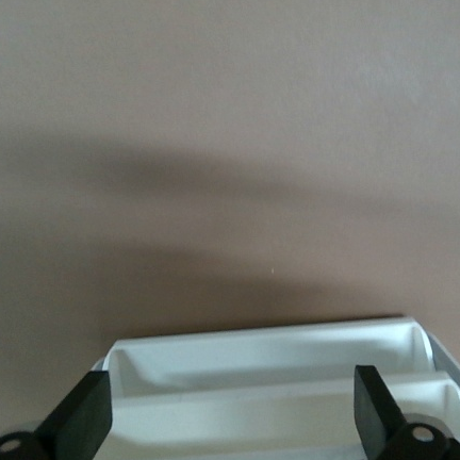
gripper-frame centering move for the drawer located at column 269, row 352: 1.7 cm right and 6.1 cm down
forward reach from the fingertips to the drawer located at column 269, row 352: 16.9 cm
